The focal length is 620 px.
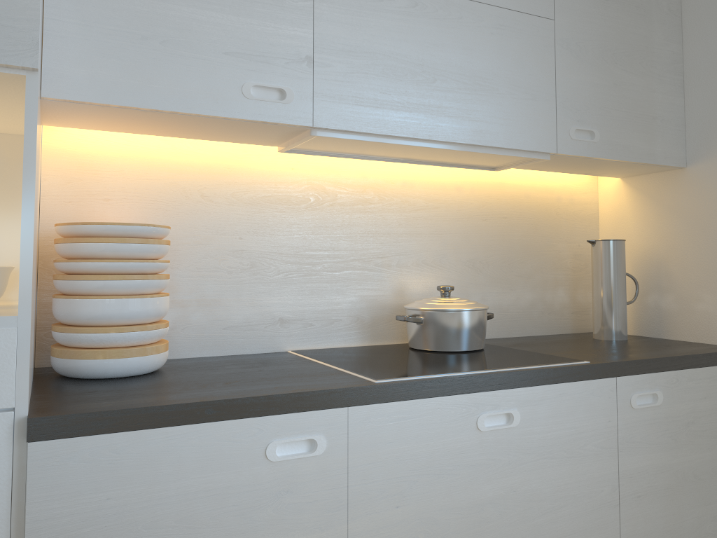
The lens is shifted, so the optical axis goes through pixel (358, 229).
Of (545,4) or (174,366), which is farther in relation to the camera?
(545,4)

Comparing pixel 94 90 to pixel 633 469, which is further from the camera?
pixel 633 469

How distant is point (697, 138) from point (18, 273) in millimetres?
2135

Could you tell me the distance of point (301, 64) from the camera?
5.00 feet

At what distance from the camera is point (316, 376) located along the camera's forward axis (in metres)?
1.45

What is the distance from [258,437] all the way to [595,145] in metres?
1.38

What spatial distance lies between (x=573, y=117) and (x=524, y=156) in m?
0.23

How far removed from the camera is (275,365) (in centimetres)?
161

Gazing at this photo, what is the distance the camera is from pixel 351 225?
1995mm

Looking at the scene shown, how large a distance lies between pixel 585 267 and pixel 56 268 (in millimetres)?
1884

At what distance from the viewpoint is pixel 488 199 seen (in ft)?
7.38

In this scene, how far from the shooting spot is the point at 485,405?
1.47 meters

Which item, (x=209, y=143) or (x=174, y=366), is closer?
(x=174, y=366)

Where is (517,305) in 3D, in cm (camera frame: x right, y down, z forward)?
(59, 28, 228)

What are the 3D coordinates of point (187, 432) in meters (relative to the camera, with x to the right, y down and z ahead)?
(-0.32, 0.38, 1.16)

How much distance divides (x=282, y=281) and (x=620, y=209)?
4.49 ft

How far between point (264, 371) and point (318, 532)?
397 millimetres

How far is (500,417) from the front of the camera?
1507mm

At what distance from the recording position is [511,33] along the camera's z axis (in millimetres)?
1832

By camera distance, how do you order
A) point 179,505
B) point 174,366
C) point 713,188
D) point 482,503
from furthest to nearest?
point 713,188 → point 174,366 → point 482,503 → point 179,505

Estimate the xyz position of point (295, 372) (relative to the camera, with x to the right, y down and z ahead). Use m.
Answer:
(-0.15, 0.35, 1.51)

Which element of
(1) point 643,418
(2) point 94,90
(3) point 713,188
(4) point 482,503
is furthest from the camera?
(3) point 713,188

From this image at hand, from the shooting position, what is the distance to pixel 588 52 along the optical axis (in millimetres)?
1971
